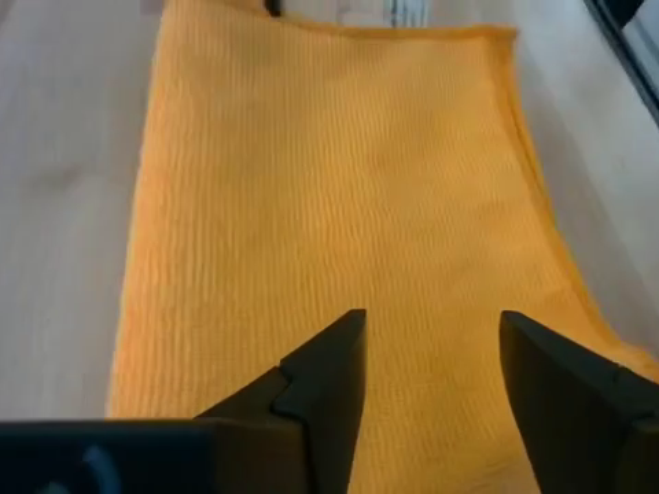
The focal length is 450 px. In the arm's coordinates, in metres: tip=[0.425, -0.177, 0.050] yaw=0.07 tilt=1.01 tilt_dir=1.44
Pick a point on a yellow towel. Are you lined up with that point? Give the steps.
Yellow towel: pixel (342, 190)
Going straight down, the gripper lands at: (395, 374)
Offset right in the picture: about -0.022 m
Offset up in the picture: about 0.066 m
Picture right, in the arm's axes = (cos(yaw), sin(yaw)) = (cos(0.07), sin(0.07)) = (0.998, 0.070)
Picture up, in the arm's axes = (-sin(yaw), cos(yaw)) = (-0.070, 0.998)
Move = offset right * picture right + offset up * picture up = -0.022 * (0.998, 0.070) + 0.066 * (-0.070, 0.998) = (-0.027, 0.064) m
Goal = tip + move = (0.425, -0.177) + (-0.027, 0.064) = (0.398, -0.113) m
Length of the move = sqrt((-0.027)^2 + 0.064^2) = 0.069 m
Lined up (within 0.02 m)? 0.069 >= 0.02, so no
